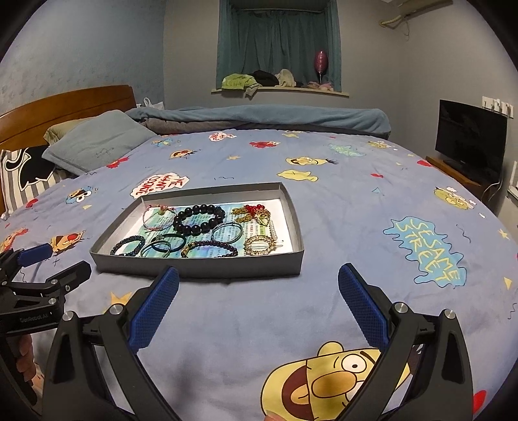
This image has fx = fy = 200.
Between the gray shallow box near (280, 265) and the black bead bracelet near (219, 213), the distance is 15.8 centimetres.
